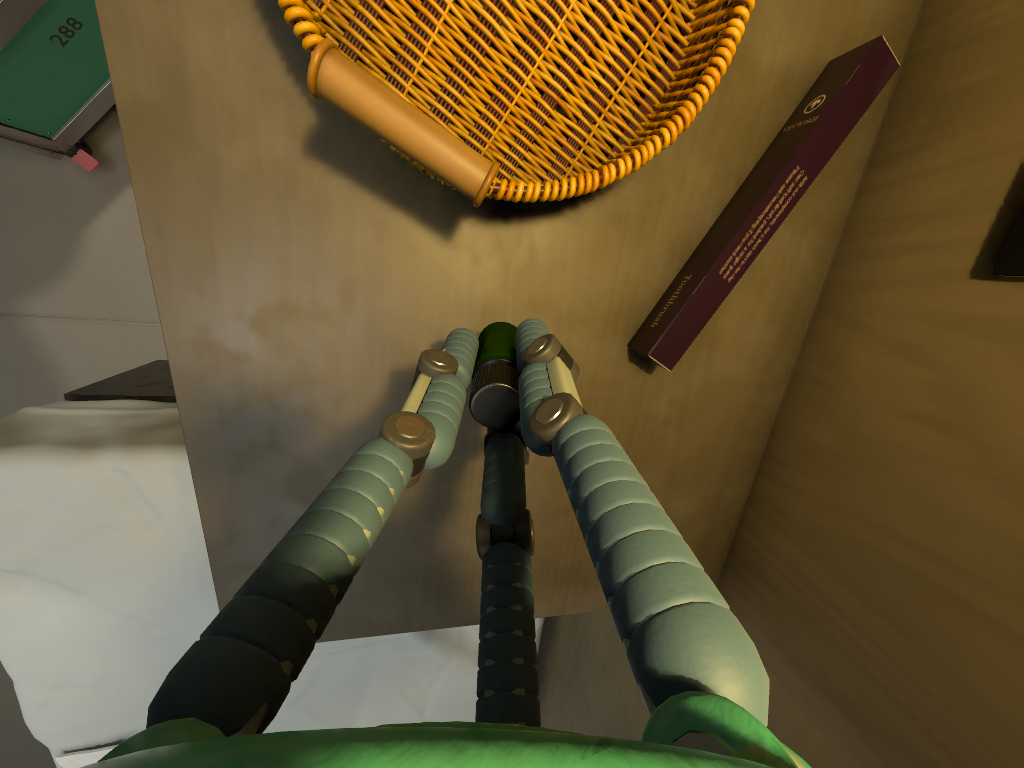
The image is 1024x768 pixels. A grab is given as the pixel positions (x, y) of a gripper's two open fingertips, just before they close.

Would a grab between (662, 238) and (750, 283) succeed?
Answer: Yes

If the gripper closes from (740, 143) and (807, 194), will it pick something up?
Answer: Yes

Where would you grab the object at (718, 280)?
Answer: [[727, 159], [797, 211]]

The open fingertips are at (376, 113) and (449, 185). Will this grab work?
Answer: No

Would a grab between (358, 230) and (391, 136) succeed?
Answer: No

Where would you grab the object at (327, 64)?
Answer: [[394, 192], [435, 107]]

